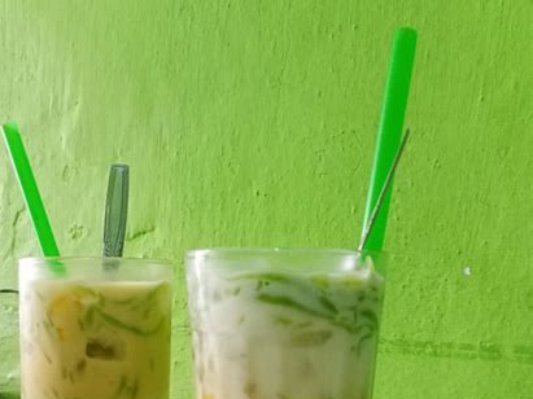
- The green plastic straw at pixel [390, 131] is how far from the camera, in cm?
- Somewhere near 34.9 centimetres.
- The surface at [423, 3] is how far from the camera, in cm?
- Somewhere near 44.8 centimetres.
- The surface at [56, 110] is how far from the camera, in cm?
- Somewhere near 59.2 centimetres.
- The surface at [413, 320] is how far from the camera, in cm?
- Somewhere near 46.0 centimetres.
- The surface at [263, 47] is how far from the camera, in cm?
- Somewhere near 49.9 centimetres.
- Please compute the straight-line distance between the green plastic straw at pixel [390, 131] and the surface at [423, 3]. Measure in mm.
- Just about 134 millimetres.
